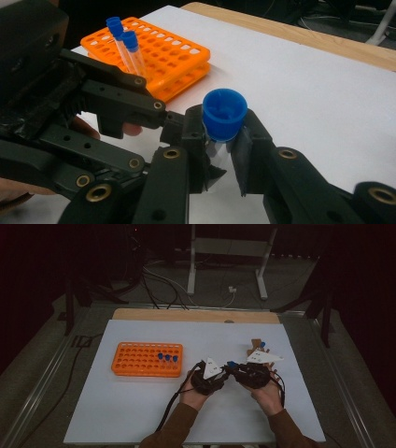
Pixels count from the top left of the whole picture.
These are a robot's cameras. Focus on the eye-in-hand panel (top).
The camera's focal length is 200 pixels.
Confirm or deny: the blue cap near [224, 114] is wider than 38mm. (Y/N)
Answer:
N
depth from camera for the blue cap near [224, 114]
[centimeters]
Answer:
10cm
